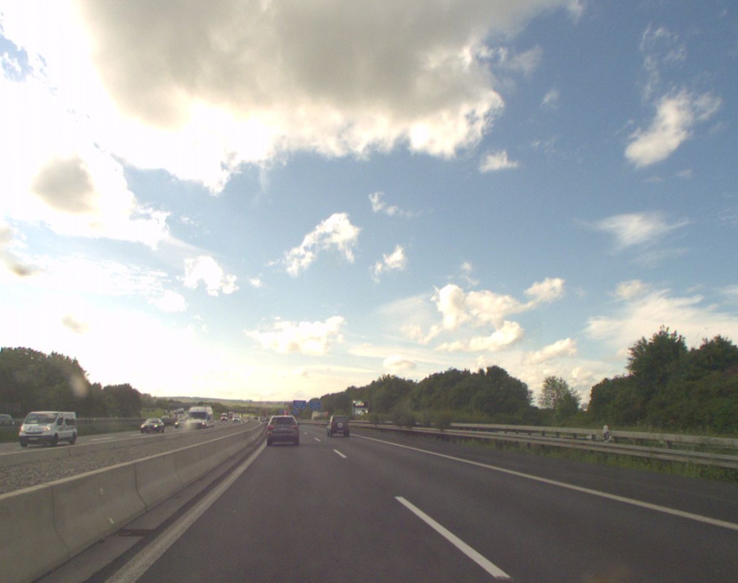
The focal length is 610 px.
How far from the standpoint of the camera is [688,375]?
5897 cm

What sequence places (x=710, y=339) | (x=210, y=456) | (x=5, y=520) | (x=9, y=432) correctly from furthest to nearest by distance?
(x=710, y=339) → (x=9, y=432) → (x=210, y=456) → (x=5, y=520)

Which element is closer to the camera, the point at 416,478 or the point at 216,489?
the point at 216,489

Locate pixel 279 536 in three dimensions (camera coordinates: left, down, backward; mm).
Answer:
(1161, 3087, -7310)

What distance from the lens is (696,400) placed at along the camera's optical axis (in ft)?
182

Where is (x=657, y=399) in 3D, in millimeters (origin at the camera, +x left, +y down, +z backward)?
(-26588, 10430, -60368)

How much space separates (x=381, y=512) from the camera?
9541 millimetres

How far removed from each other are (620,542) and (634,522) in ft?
5.32

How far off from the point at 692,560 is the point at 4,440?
137 ft

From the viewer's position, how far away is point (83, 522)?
677cm

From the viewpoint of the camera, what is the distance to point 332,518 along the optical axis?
347 inches

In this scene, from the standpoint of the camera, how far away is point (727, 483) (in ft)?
43.5

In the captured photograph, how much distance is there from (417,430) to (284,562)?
147 ft

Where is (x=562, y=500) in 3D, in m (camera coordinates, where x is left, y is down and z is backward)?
(-3.39, 3.69, -10.88)

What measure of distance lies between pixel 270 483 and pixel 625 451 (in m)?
12.2

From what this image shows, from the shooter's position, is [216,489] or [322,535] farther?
[216,489]

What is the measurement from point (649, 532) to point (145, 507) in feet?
24.5

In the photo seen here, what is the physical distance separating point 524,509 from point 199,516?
521 centimetres

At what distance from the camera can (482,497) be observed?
11.0 meters

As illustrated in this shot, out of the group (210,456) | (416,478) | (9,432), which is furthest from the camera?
(9,432)

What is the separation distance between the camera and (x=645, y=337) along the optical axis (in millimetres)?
66899

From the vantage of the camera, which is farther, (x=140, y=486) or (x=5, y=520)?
(x=140, y=486)

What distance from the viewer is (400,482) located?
45.0 feet
